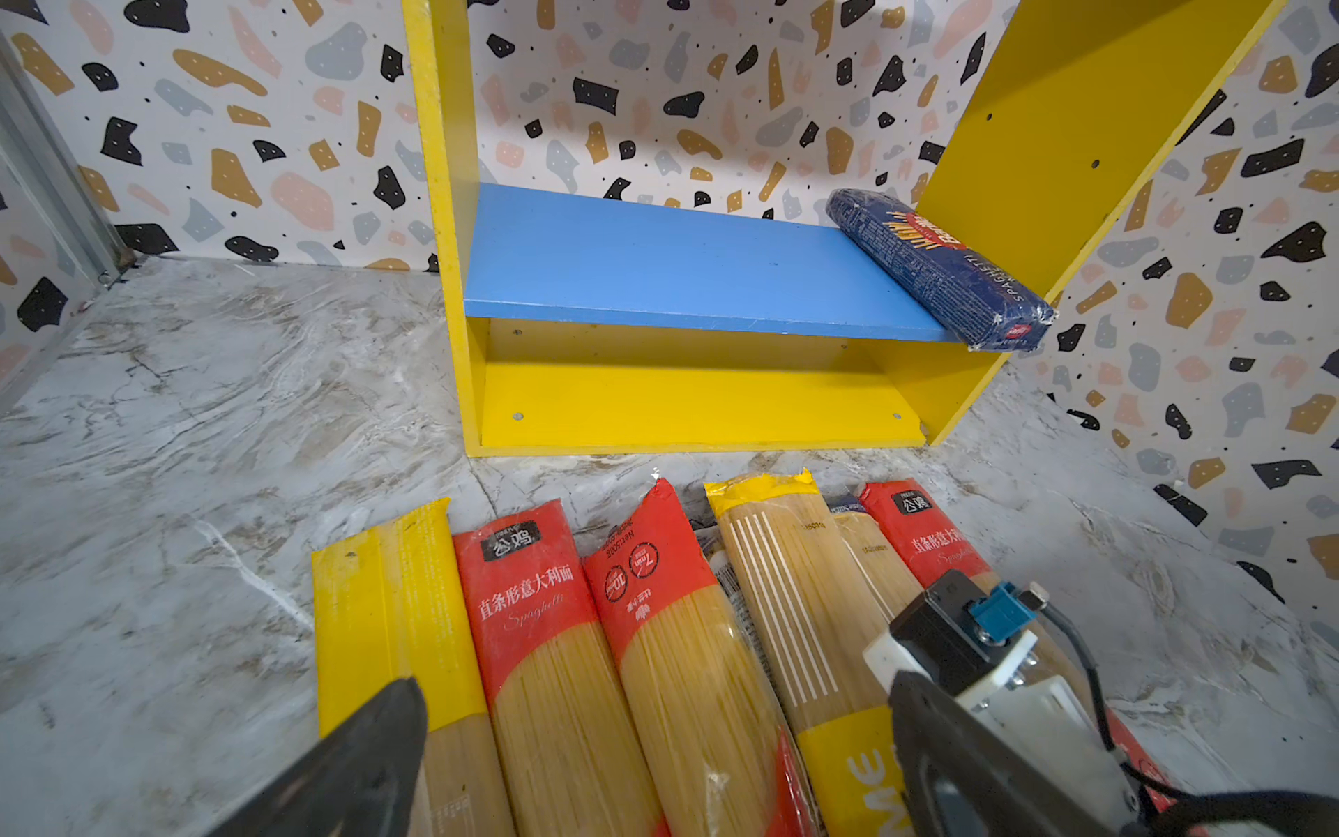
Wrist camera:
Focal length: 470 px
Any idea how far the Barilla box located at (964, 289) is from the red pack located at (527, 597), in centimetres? around 41.7 centimetres
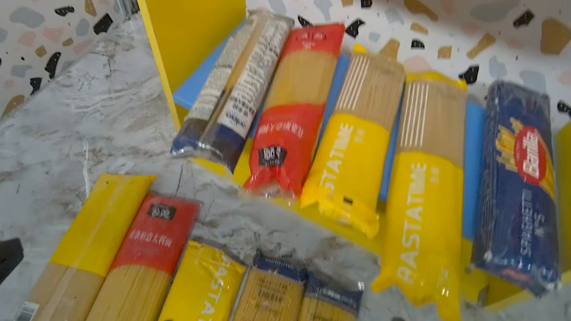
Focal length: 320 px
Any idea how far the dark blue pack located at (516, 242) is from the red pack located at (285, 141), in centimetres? around 23.7 centimetres
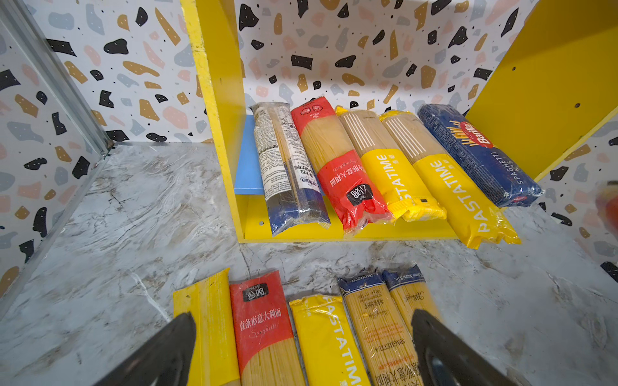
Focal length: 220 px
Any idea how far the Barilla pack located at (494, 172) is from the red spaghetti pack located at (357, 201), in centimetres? around 24.5 centimetres
